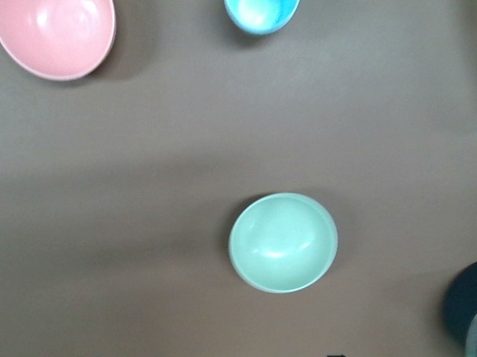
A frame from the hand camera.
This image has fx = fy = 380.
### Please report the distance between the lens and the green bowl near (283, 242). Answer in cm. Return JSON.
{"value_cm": 53.8}

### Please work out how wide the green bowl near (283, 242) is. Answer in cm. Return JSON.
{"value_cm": 14.4}

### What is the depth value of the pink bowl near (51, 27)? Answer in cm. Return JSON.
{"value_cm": 44.9}

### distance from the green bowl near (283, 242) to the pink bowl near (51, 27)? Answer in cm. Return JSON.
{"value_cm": 39.6}

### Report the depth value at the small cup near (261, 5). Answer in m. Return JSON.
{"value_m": 0.447}

